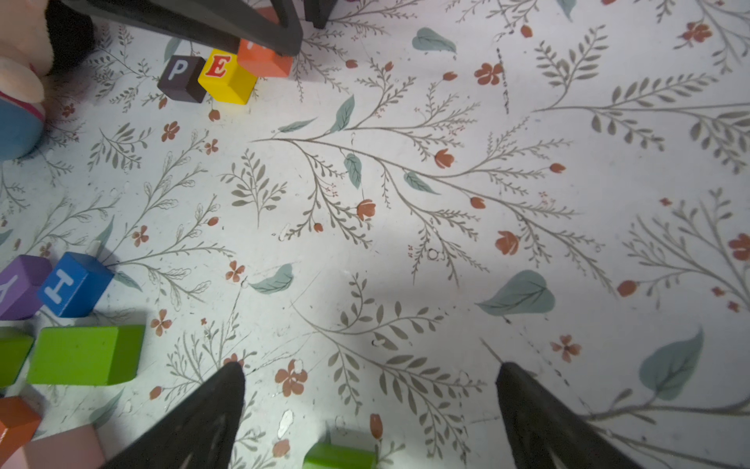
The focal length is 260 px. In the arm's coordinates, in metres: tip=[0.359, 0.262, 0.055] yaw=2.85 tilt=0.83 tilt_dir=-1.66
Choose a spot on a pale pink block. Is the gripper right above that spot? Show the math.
Pale pink block: at (68, 450)
Going straight down, the gripper lands at: (389, 367)
Error right in the image: about -0.169 m
Error up in the image: about -0.040 m
Image right, in the arm's axes = (cos(yaw), sin(yaw)) = (cos(2.85), sin(2.85)) = (-0.958, 0.287)
Image up, in the arm's axes = (-sin(yaw), cos(yaw)) = (-0.287, -0.958)
Move = error right * image right + error up * image up = -0.169 * (-0.958, 0.287) + (-0.040) * (-0.287, -0.958) = (0.173, -0.010) m
Goal = tip + move = (0.359, 0.262) + (0.173, -0.010) = (0.532, 0.252) m
Length of the move = sqrt(0.173^2 + (-0.010)^2) = 0.173 m
Lined up (within 0.02 m)? 0.173 >= 0.02, so no
